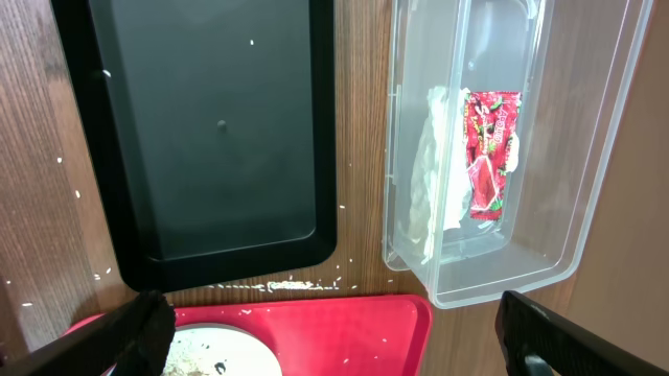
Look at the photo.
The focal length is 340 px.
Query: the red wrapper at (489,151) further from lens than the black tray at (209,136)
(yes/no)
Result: Yes.
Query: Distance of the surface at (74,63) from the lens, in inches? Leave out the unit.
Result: 9.6
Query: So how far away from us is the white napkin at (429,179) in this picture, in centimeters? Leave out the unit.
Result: 30.3
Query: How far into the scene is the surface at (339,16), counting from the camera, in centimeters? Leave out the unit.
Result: 30.3
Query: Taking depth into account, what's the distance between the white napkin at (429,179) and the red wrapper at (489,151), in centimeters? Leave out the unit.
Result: 8.9
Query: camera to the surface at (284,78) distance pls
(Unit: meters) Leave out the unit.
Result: 0.302
